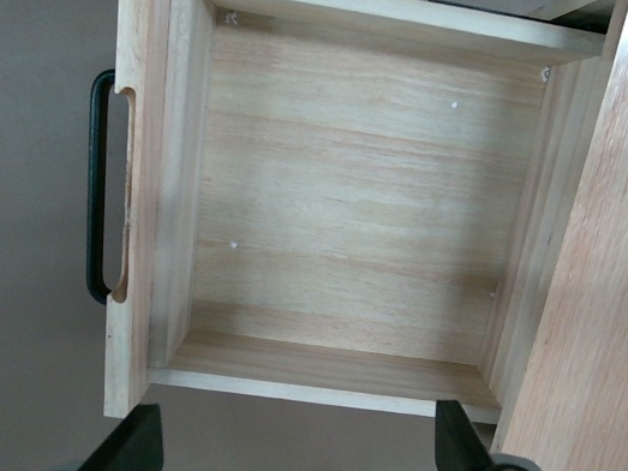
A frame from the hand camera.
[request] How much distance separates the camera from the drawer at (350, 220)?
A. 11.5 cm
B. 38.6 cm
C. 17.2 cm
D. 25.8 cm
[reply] B
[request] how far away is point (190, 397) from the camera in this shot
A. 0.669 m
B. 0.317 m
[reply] A
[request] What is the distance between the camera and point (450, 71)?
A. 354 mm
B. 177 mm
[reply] A
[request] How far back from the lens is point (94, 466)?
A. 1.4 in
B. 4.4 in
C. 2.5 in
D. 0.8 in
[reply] B
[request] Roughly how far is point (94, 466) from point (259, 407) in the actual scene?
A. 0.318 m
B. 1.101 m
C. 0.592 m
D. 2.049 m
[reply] C
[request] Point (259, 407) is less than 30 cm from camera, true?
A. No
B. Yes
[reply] A
